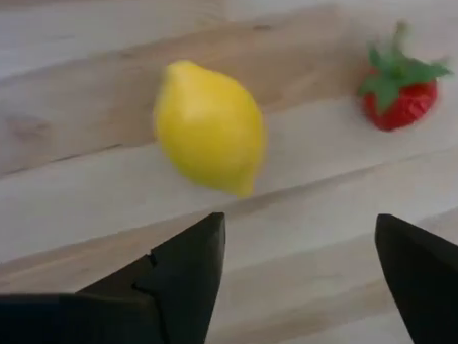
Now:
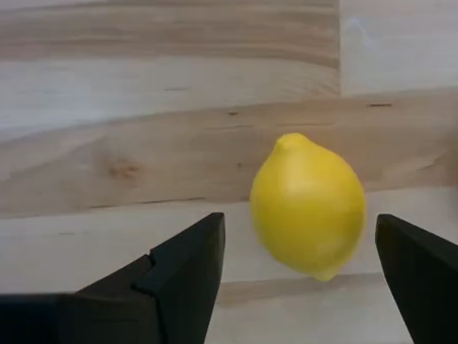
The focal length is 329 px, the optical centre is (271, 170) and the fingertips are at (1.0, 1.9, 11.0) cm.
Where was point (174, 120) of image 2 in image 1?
[69, 71]
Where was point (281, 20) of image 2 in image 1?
out of view
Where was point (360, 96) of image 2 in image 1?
[245, 20]
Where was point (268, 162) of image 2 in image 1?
[162, 94]
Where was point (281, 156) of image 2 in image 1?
[173, 85]
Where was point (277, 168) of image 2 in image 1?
[173, 98]
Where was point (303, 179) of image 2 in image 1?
[199, 103]
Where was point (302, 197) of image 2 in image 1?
[201, 119]
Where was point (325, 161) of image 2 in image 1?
[214, 82]
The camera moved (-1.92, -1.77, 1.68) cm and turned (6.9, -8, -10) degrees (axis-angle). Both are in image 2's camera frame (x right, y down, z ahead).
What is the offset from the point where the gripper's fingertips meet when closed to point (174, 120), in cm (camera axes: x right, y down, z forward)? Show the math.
Same point in image 1: (69, 71)
Lens distortion: small, but the parallax is too slight for a reliable depth
Depth by eye: about 14.8 cm
Right of the camera = (x - centre x) * depth / focal length = (174 - 271) * 14.8 / 329 = -4.4 cm
Down from the camera = (y - centre y) * depth / focal length = (120 - 170) * 14.8 / 329 = -2.2 cm
Offset = (right, down, depth) - fingertips = (-4.4, -2.2, 14.8) - (1.0, 1.9, 11.0) = (-5.4, -4.1, 3.8) cm
Between the fingers? no
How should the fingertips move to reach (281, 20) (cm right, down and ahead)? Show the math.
Same point in image 1: out of view, so can't triangulate
Depth by eye: about 13.3 cm
Right of the camera = (x - centre x) * depth / focal length = (281 - 271) * 13.3 / 329 = 0.4 cm
Down from the camera = (y - centre y) * depth / focal length = (20 - 170) * 13.3 / 329 = -6.1 cm
Offset = (right, down, depth) - fingertips = (0.4, -6.1, 13.3) - (1.0, 1.9, 11.0) = (-0.6, -8.0, 2.3) cm
Between the fingers? no
